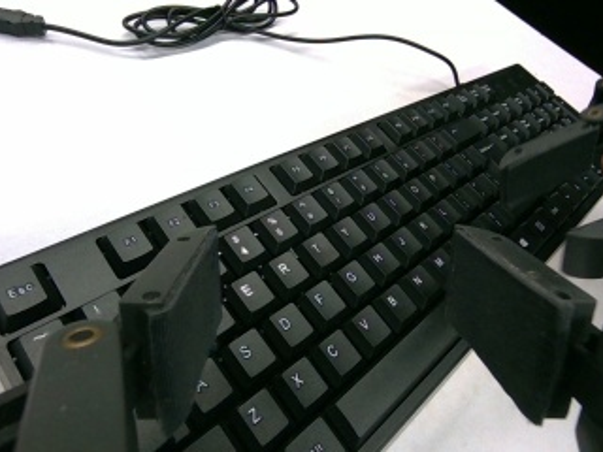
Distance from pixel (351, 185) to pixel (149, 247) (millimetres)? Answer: My estimate is 104 mm.
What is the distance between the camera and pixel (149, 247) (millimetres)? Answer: About 155 mm.
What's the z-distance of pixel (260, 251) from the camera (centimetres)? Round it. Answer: I'd estimate 17 cm.
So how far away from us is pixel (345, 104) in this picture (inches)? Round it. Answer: Roughly 11 in from the viewpoint.
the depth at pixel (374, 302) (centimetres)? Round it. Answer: Approximately 18 cm.
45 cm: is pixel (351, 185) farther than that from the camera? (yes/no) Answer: no
